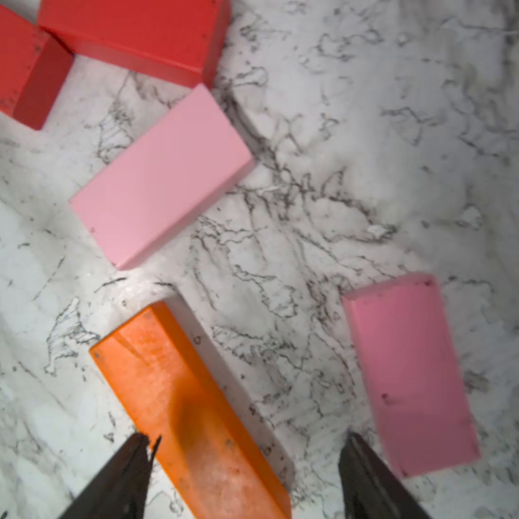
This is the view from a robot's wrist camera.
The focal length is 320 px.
[request] Determine the left-right offset of the orange bar at (191, 432) from the fingertips. (Unit: cm) Say it as you would aloud.
[reply] left: two centimetres
[request] Which direction along each gripper axis, and how far, to get the fingertips on the deep pink bar at (412, 372) in cm? Say it as you would aloud.
[reply] right: five centimetres, up: one centimetre and forward: two centimetres
